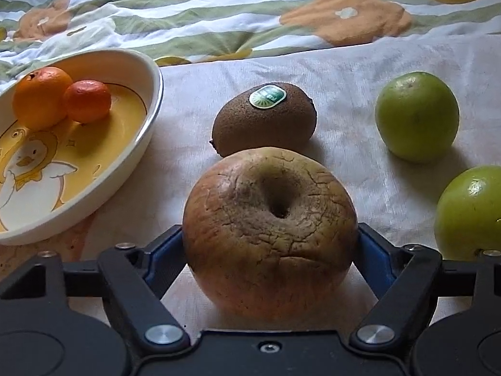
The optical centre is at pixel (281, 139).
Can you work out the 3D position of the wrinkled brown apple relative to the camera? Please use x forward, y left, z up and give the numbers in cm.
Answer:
(11.5, 0.0, -2.5)
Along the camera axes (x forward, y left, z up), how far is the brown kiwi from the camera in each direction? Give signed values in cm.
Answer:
(20.4, -1.0, 1.4)
